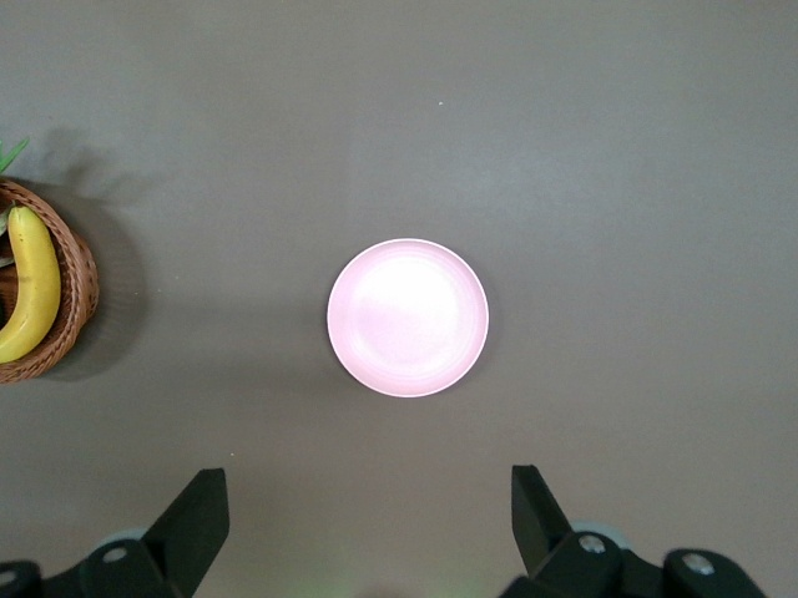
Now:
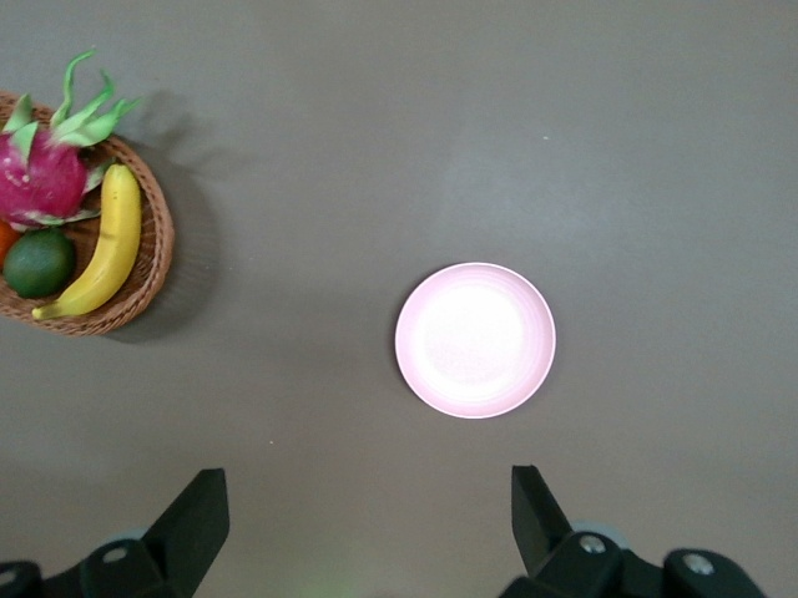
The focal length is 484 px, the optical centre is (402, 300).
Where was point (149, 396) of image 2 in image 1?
[104, 430]
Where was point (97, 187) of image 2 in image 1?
[5, 233]
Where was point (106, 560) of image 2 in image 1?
on the gripper
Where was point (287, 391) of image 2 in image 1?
[237, 402]
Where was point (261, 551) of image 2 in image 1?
[243, 565]
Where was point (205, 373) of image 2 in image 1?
[153, 397]
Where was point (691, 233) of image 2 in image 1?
[605, 171]
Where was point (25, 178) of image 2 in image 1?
out of view
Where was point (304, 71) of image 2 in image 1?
[191, 82]
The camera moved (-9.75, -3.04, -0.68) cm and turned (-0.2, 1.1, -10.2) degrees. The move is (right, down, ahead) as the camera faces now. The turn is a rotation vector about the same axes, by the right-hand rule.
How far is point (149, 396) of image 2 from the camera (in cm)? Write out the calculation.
In image 1: (104, 430)
Lens distortion: small
With the camera's turn undone = (104, 430) rotated by (0.2, -1.1, 10.2) degrees = (73, 374)
Disparity in x = 73 - 149 = -76 px
Pixels from centre = 73 - 402 = -329 px
Depth = (focal length * move right - pixels from centre * move ahead) / disparity = (484 * (-9.75) - (-329) * (-0.68)) / (-76) = (-4719 - 223.72) / (-76) = -4942.72 / (-76) = 65.0 cm
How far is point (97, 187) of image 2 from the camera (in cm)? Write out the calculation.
In image 1: (5, 233)
Lens distortion: small
With the camera's turn undone = (5, 233) rotated by (0.2, -1.1, 10.2) degrees = (8, 159)
Disparity in x = 8 - 97 = -89 px
Pixels from centre = 8 - 402 = -394 px
Depth = (focal length * move right - pixels from centre * move ahead) / disparity = (484 * (-9.75) - (-394) * (-0.68)) / (-89) = (-4719 - 267.92) / (-89) = -4986.92 / (-89) = 56.0 cm
